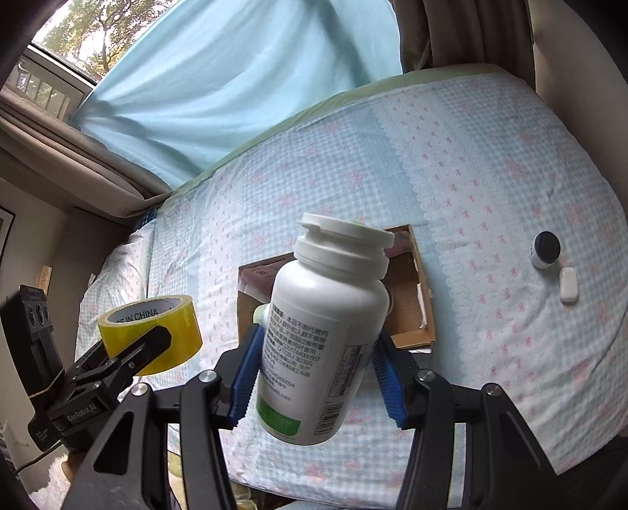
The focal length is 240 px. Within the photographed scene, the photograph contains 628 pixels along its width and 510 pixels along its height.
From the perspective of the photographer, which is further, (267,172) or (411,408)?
(267,172)

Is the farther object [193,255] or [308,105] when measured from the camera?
[308,105]

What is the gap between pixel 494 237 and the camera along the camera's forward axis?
333mm

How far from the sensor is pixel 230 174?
0.719 meters

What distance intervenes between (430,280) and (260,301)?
31.9cm

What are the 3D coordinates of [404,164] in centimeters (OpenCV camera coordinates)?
(18.8, -21.9, 44.8)

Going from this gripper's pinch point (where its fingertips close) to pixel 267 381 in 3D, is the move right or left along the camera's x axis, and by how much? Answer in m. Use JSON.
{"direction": "left", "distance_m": 0.020}

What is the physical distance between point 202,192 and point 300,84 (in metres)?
0.561

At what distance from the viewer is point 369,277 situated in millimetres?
79

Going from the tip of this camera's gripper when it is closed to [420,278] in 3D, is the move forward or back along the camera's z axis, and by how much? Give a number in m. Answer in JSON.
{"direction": "forward", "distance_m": 0.168}

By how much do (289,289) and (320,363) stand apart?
2.8 cm

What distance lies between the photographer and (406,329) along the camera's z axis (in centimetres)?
36.9

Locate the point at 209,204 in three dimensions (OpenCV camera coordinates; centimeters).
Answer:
(-35.0, -21.6, 73.2)

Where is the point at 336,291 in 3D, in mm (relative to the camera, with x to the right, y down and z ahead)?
(7, 7, 76)

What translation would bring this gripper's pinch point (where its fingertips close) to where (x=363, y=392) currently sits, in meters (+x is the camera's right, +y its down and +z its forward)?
(0.084, 0.177, 0.243)

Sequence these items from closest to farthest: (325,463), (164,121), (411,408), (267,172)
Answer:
1. (411,408)
2. (325,463)
3. (267,172)
4. (164,121)

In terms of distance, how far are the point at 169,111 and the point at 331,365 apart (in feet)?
3.697

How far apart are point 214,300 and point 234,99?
0.776 m

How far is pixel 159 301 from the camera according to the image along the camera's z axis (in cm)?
20.8

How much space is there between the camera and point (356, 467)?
32.2 cm

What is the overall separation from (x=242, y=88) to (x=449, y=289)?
3.129 feet

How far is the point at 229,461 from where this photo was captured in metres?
0.434

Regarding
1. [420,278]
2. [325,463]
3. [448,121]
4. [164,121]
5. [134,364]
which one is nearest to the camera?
[134,364]

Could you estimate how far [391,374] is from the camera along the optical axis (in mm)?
77

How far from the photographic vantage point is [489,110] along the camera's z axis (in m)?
0.368

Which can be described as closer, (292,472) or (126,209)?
(292,472)

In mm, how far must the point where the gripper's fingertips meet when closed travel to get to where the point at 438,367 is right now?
307
